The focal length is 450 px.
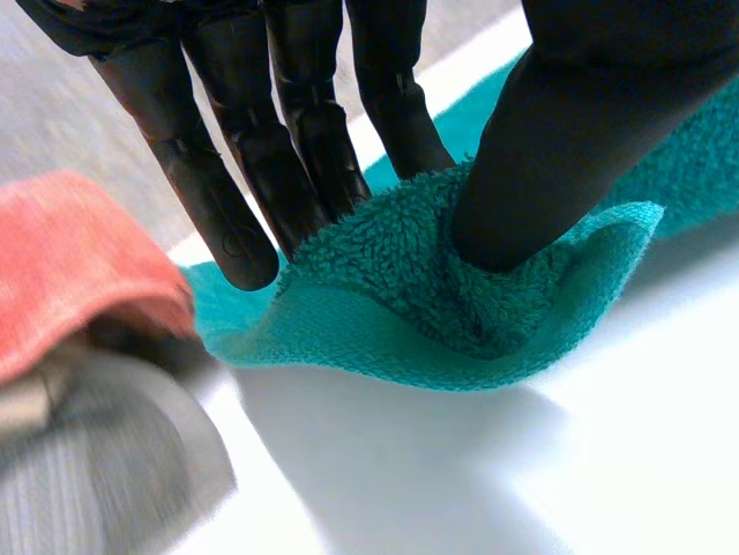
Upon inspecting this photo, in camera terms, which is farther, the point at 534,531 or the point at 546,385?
the point at 546,385

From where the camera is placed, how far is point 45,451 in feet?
0.74

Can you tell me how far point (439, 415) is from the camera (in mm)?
184

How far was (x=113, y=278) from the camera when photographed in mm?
226

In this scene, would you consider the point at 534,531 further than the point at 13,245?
No

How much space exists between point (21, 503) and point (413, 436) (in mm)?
183

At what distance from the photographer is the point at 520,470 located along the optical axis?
15.7 centimetres

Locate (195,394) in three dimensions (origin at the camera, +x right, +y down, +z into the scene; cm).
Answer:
(-10.5, 6.8, 27.2)

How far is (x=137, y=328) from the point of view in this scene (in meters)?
0.29

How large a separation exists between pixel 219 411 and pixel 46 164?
448 mm

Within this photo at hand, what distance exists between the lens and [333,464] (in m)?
0.19

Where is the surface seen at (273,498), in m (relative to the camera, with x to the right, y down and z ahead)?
(-0.041, 0.091, 0.189)

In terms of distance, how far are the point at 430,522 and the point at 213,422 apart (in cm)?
13.6

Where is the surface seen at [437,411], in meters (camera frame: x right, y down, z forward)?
(0.027, 0.053, 0.186)

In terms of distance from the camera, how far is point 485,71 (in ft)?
1.88

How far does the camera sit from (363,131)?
0.64 m

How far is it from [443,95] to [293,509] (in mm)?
526

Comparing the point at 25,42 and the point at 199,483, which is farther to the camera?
the point at 25,42

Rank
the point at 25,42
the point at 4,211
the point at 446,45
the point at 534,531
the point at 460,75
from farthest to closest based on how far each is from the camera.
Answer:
the point at 446,45
the point at 460,75
the point at 25,42
the point at 4,211
the point at 534,531

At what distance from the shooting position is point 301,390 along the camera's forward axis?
0.762ft

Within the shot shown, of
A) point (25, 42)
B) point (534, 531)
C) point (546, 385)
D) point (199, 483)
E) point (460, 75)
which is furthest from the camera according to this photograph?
point (460, 75)

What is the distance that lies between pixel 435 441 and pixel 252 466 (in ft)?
0.29

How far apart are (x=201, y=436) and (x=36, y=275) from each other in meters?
0.12
